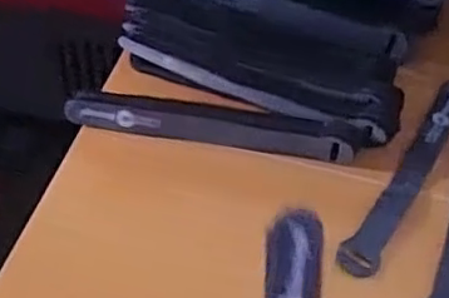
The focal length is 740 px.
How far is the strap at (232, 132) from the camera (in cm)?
51.1
